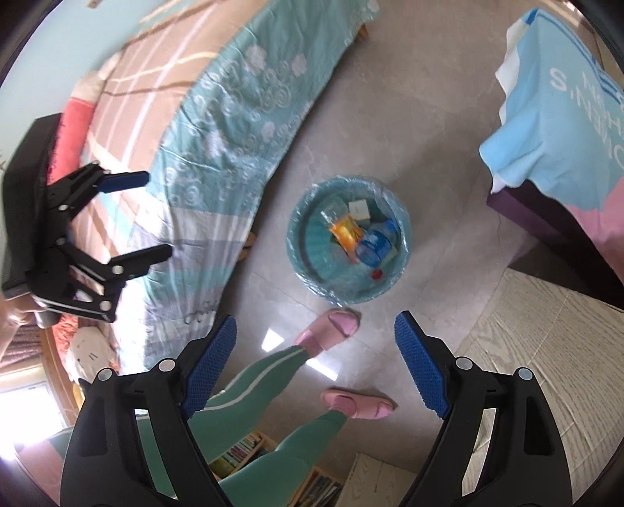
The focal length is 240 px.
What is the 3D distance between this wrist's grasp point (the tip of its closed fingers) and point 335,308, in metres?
0.623

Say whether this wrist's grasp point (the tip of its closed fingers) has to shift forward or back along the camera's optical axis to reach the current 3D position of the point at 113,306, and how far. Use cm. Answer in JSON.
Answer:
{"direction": "back", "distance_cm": 1.9}

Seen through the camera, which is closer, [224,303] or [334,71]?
[334,71]

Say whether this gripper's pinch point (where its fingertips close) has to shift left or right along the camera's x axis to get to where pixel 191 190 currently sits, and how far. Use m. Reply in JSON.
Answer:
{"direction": "left", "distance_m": 0.263}

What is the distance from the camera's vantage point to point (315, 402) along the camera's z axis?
78.3 centimetres

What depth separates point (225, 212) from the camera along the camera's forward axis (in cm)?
57.7

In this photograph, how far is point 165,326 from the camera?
550 millimetres

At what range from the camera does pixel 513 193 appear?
0.341 meters

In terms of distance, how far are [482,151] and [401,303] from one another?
1.518 feet

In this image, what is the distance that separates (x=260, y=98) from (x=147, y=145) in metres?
0.281

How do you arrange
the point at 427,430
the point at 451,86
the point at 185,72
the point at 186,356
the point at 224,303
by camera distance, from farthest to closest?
the point at 224,303 → the point at 427,430 → the point at 451,86 → the point at 185,72 → the point at 186,356

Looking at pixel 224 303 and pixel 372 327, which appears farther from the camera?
pixel 224 303

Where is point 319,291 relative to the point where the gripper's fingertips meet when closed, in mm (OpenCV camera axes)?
(9, 38, 336)

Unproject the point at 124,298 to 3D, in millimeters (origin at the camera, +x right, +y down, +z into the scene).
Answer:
(-506, 118, 481)

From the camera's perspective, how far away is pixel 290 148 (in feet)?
2.476

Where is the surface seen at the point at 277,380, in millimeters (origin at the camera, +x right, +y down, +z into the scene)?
(-84, 285, 483)

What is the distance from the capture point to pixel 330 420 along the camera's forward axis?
1.764 ft

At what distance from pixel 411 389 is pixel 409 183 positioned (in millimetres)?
643

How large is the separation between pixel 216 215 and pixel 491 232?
2.427 ft

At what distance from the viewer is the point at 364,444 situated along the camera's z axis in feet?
2.328

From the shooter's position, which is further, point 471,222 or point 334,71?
point 334,71

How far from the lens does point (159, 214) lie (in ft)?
1.368

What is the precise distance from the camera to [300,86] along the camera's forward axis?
20.77 inches

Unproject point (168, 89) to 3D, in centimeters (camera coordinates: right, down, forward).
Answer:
(-33.4, -37.3, 37.2)

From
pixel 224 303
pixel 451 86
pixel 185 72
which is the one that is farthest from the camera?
pixel 224 303

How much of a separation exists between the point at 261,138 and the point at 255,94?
12.2cm

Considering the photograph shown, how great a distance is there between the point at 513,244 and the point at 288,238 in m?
0.624
